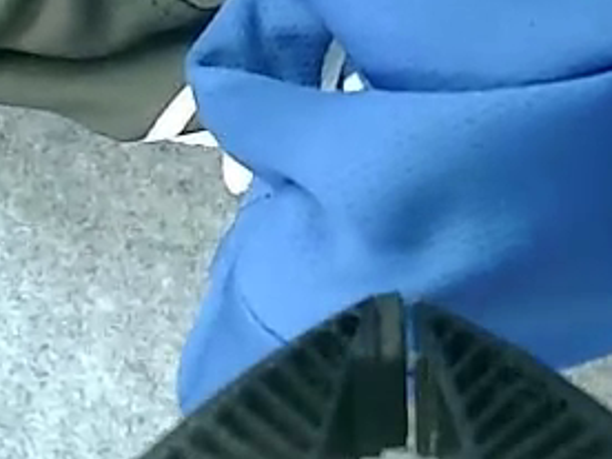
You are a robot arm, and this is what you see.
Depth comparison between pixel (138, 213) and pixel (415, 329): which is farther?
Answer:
pixel (138, 213)
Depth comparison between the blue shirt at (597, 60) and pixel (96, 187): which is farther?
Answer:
pixel (96, 187)
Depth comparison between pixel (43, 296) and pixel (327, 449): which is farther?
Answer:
pixel (43, 296)
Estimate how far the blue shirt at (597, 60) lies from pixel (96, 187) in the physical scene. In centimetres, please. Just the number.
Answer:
15.3
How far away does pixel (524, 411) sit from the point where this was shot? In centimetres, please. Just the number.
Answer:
10.3
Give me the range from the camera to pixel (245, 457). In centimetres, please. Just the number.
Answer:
9.9
